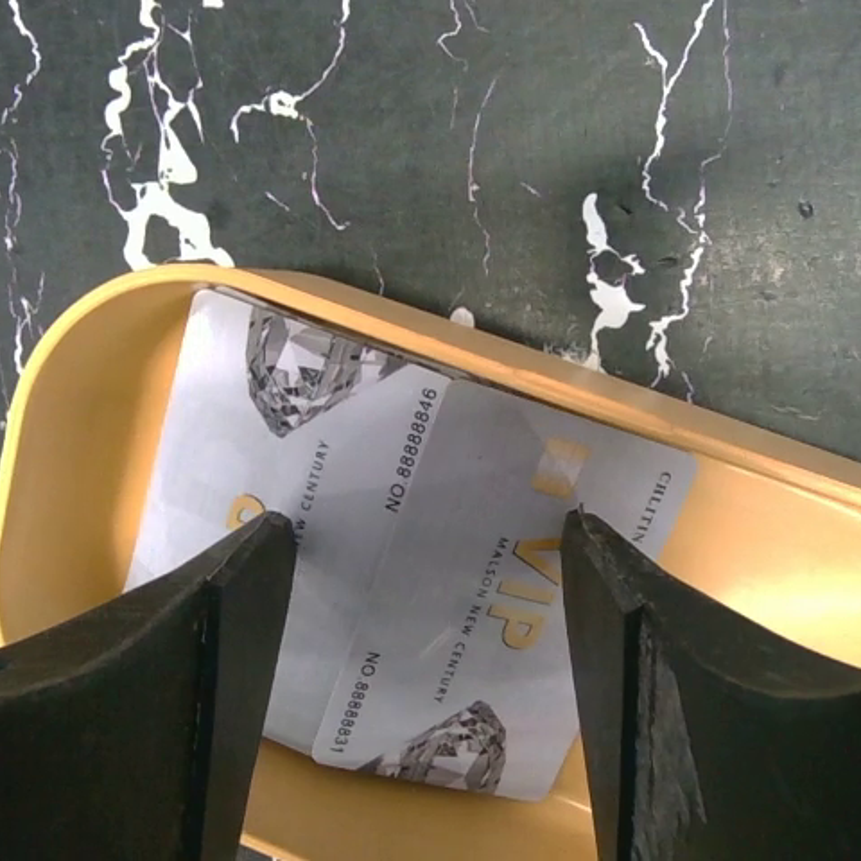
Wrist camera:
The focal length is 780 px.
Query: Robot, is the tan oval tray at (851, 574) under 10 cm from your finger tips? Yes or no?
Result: Yes
